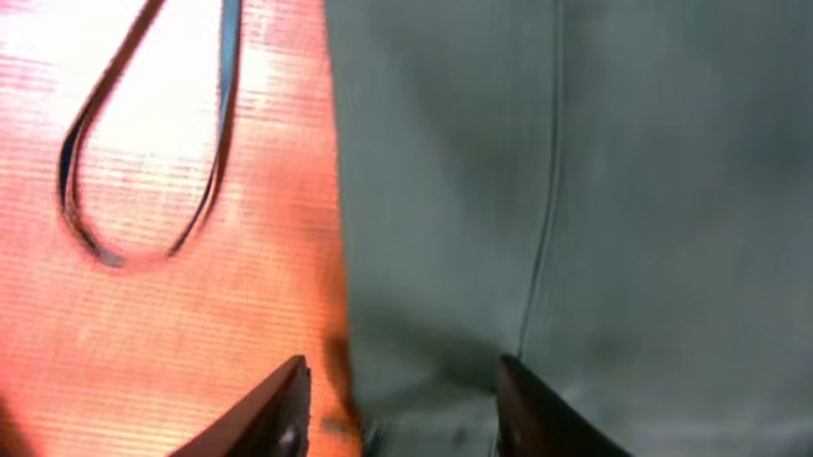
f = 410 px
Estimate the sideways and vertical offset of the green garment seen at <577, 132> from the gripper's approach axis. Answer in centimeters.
right: 3.7 centimeters, up: 5.2 centimeters
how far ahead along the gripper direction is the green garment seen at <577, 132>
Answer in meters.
0.018 meters
